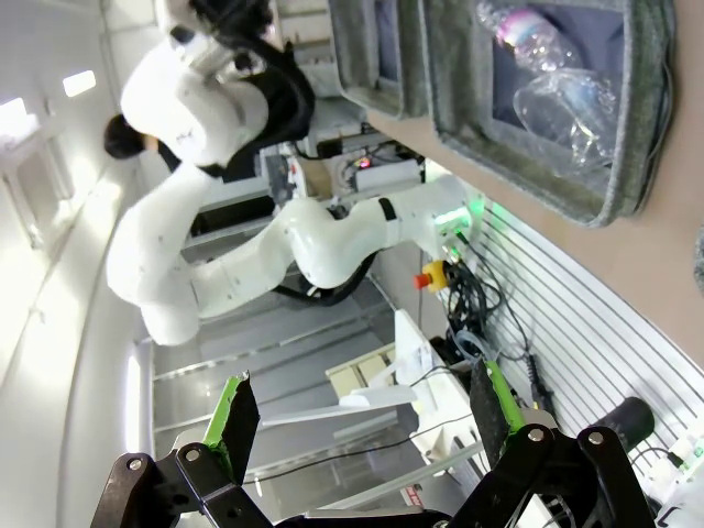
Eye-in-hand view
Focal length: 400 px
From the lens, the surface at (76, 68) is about 3145 millimetres away.
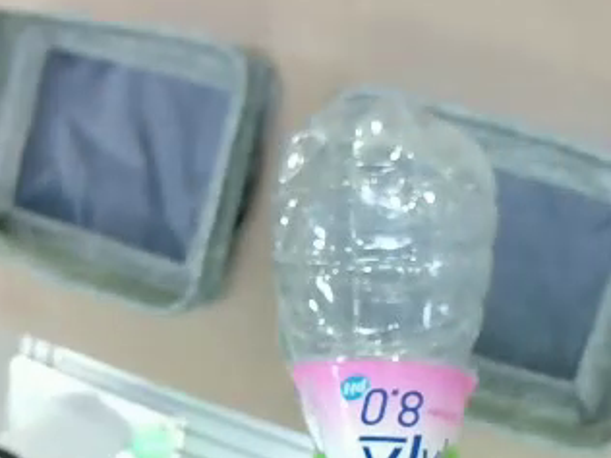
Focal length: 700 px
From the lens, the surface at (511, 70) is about 559 millimetres away.
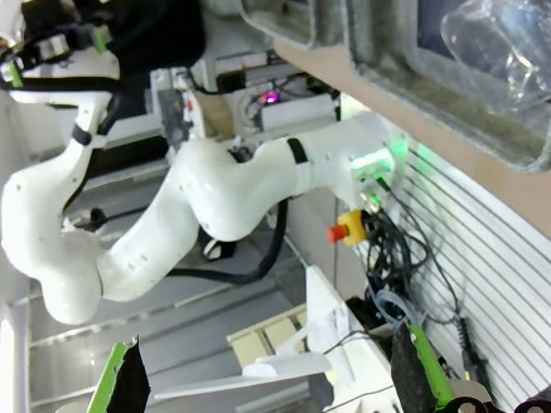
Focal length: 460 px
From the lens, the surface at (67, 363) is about 3088 millimetres away.
